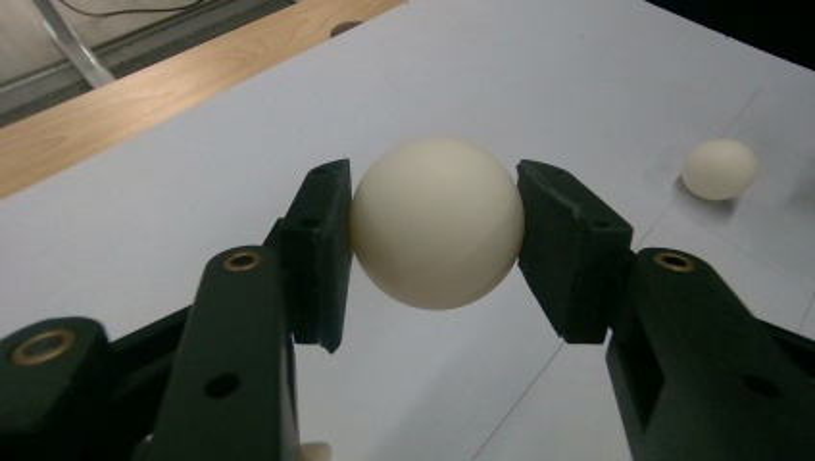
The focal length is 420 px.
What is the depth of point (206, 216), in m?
0.257
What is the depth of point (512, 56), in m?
0.371
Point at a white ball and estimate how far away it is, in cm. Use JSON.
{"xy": [437, 210], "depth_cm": 9.6}
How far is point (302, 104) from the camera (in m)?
0.319
